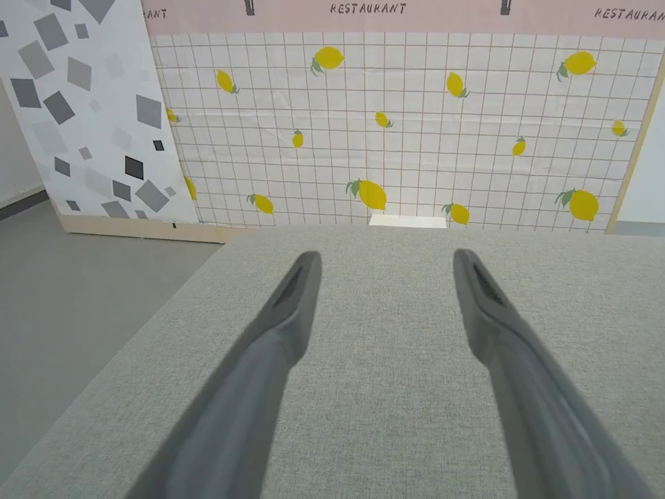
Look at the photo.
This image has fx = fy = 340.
> What's the distance from my viewpoint to the point at 265,258? Use a full sentence.
The depth of the point at 265,258 is 17 inches.
> How far is the point at 89,326 from me, looking through this camera? Use a full sentence.
The distance from the camera to the point at 89,326 comes out to 37 inches.
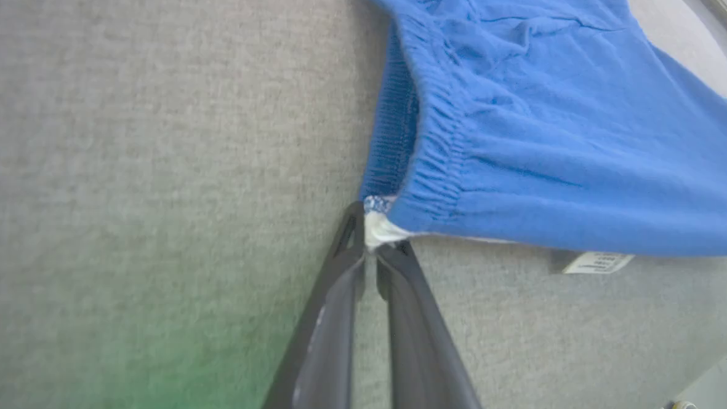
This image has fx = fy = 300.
> What's the distance from my viewpoint to the point at 316,0? Use a full sentence.
The depth of the point at 316,0 is 5 inches.
> How far is the point at 141,162 from me, looking through this camera? Use a full sentence.
The distance from the camera to the point at 141,162 comes out to 4 inches.
